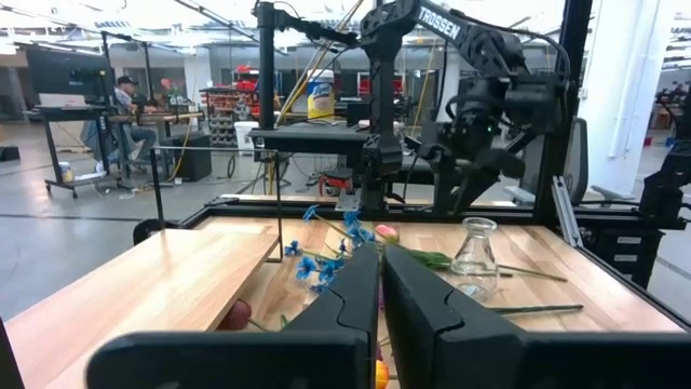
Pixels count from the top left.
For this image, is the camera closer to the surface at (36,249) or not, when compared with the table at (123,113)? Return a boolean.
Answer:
True
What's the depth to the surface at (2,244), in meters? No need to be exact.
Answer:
Around 2.62 m
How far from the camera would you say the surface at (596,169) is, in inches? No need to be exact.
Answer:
Around 144 in
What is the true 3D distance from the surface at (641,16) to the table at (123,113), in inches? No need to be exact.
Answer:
Around 210 in
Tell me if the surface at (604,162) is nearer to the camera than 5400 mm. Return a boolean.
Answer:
True
